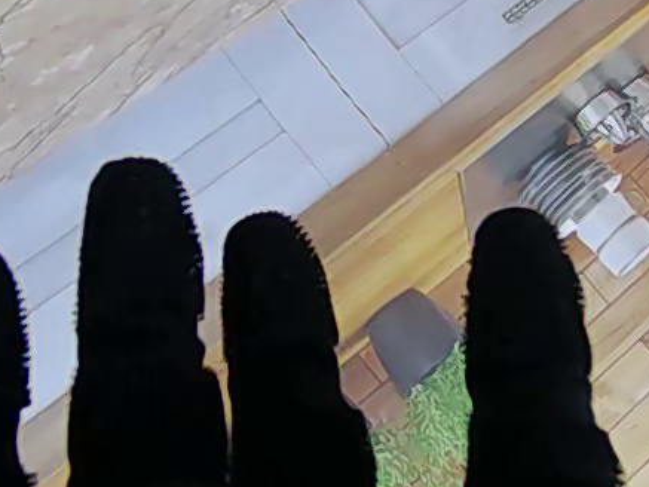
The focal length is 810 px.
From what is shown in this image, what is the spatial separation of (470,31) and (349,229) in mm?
166

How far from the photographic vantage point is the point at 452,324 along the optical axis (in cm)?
51.2

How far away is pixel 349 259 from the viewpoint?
512 millimetres

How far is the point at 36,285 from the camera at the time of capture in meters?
0.47

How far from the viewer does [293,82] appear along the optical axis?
52.6 centimetres

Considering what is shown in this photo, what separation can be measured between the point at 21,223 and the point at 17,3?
0.737ft

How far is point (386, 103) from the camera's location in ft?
1.76

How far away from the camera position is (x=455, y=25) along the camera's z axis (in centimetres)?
55.4

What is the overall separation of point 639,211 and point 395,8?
0.695 ft

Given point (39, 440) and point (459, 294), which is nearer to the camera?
point (39, 440)

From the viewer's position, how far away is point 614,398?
0.51 meters

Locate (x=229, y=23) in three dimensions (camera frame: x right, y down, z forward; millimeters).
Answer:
(-55, -129, 465)

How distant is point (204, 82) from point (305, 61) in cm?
6.8

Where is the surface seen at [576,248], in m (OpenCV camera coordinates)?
(0.163, 0.003, 0.528)

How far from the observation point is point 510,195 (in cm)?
53.2

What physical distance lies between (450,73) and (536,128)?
0.224 ft

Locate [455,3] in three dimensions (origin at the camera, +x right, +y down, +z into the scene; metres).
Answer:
(0.091, -0.167, 0.557)

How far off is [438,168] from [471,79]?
2.75 inches

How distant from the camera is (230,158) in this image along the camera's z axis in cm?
51.0
